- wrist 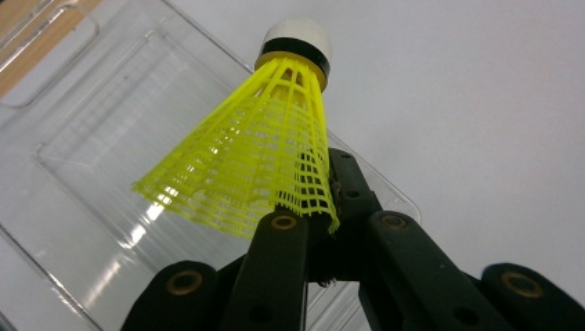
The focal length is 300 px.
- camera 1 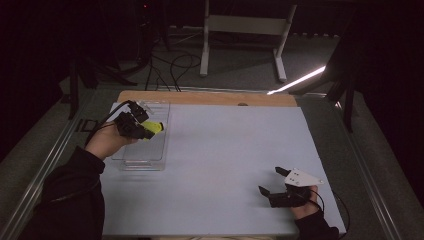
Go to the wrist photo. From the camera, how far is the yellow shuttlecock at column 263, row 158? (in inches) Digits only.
3.5

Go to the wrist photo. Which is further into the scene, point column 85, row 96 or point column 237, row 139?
point column 85, row 96

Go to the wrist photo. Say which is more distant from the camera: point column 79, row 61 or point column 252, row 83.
point column 79, row 61

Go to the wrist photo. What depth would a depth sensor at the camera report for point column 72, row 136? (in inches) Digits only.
9.7

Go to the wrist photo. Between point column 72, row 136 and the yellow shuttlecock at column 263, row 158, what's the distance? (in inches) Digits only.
9.2

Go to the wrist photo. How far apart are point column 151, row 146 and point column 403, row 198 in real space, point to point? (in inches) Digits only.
8.1

